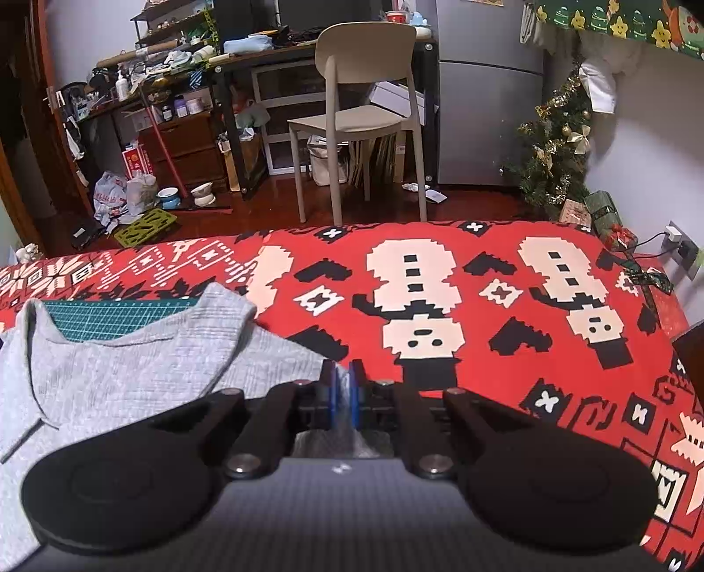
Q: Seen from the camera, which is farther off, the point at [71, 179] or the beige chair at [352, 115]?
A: The point at [71, 179]
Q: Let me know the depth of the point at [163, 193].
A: About 163.4 cm
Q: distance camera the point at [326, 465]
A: About 5.5 cm
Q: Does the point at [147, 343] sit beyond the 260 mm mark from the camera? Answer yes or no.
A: No
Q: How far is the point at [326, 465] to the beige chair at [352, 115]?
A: About 117.3 cm
